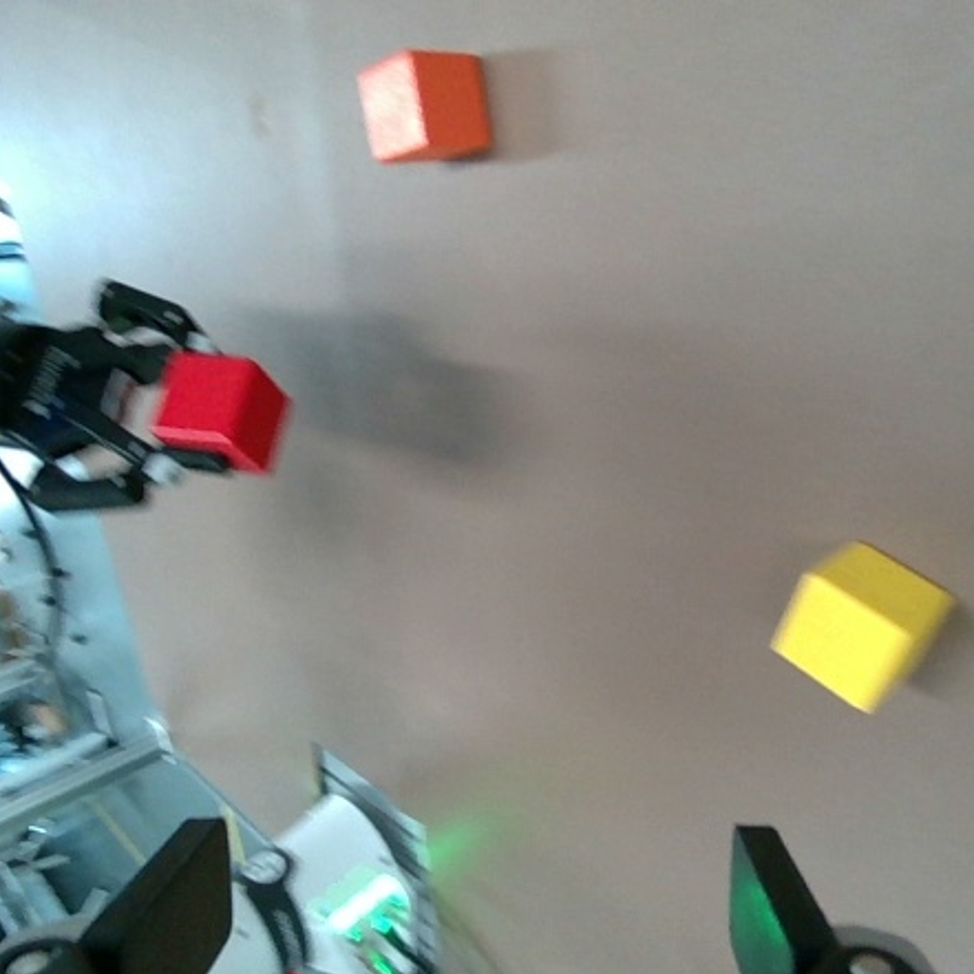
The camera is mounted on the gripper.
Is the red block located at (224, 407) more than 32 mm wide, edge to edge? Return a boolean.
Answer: true
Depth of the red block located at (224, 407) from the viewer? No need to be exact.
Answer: approx. 0.46 m
